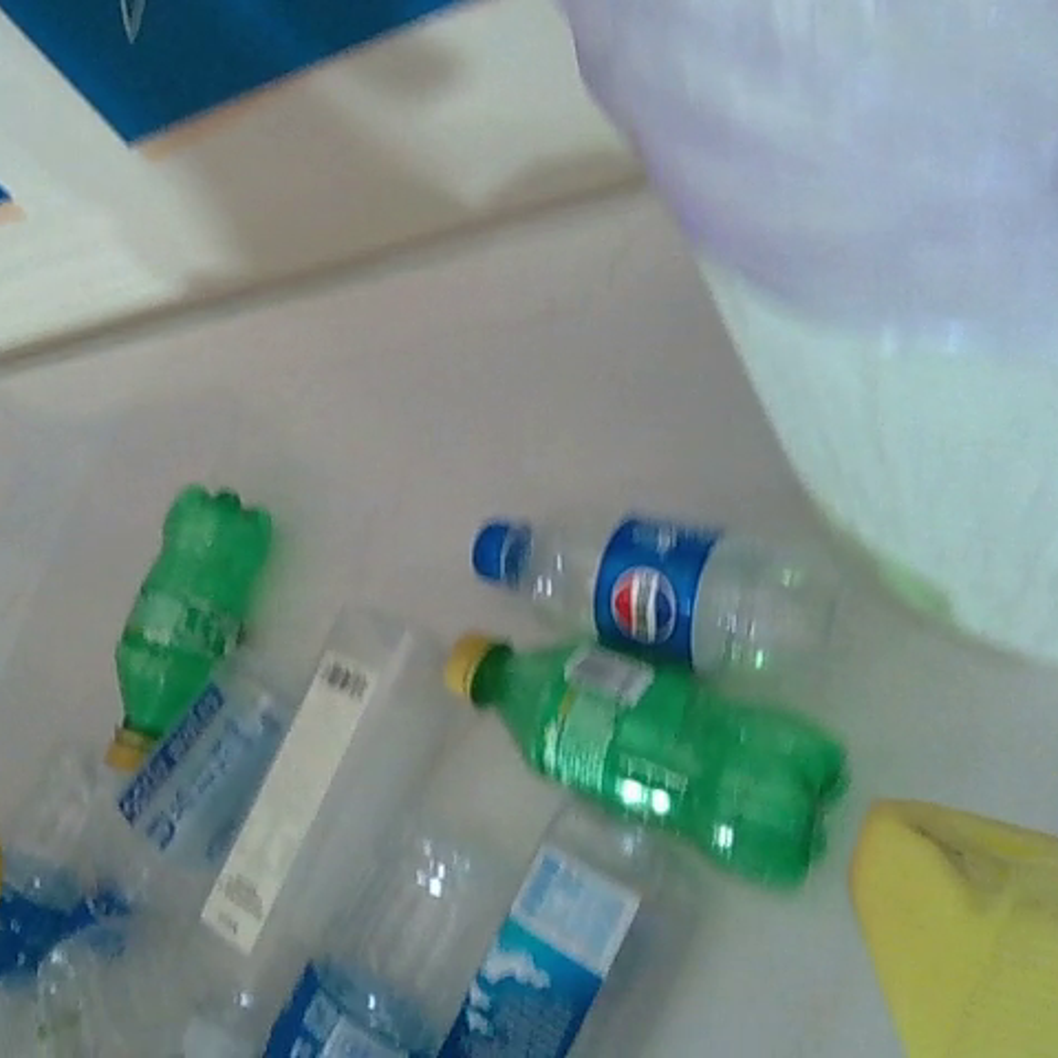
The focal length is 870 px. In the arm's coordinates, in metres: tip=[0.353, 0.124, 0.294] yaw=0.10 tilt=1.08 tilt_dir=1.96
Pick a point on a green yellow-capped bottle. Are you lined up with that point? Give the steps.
Green yellow-capped bottle: at (664, 752)
Where the gripper would land if lowered straight down: (786, 982)
Error right in the picture ≈ -0.019 m
Error up in the picture ≈ 0.070 m
Picture right, in the arm's axes = (cos(yaw), sin(yaw)) = (cos(0.10), sin(0.10)) = (0.995, 0.100)
Picture up, in the arm's axes = (-sin(yaw), cos(yaw)) = (-0.100, 0.995)
Move = error right × picture right + error up × picture up = -0.019 × (0.995, 0.100) + 0.070 × (-0.100, 0.995) = (-0.026, 0.068) m
Target = tip + move = (0.353, 0.124) + (-0.026, 0.068) = (0.327, 0.192) m
Distance to move = √((-0.026)² + 0.068²) = 0.073 m
Lined up (within 0.02 m)? 0.073 ≥ 0.02, so no
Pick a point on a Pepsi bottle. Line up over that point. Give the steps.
Pepsi bottle: at (660, 598)
Where the gripper would land if lowered straight down: (786, 982)
Error right in the picture ≈ -0.012 m
Error up in the picture ≈ 0.130 m
Picture right, in the arm's axes = (cos(yaw), sin(yaw)) = (cos(0.10), sin(0.10)) = (0.995, 0.100)
Picture up, in the arm's axes = (-sin(yaw), cos(yaw)) = (-0.100, 0.995)
Move = error right × picture right + error up × picture up = -0.012 × (0.995, 0.100) + 0.130 × (-0.100, 0.995) = (-0.025, 0.128) m
Target = tip + move = (0.353, 0.124) + (-0.025, 0.128) = (0.328, 0.252) m
Distance to move = √((-0.025)² + 0.128²) = 0.130 m
Lined up already (within 0.02 m)? 0.130 ≥ 0.02, so no
